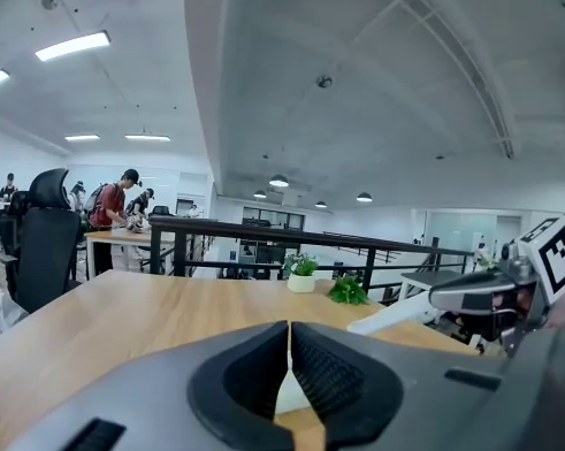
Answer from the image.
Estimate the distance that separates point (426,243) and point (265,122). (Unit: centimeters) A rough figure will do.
~570 centimeters
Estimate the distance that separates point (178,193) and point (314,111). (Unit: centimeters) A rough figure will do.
~419 centimeters
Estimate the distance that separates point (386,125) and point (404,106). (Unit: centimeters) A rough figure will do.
~65 centimeters
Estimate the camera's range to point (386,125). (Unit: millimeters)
Looks like 3077 millimeters.
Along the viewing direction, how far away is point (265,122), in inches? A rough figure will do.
The camera is 141 inches from point (265,122).
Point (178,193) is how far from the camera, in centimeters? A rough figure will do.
About 468 centimeters.
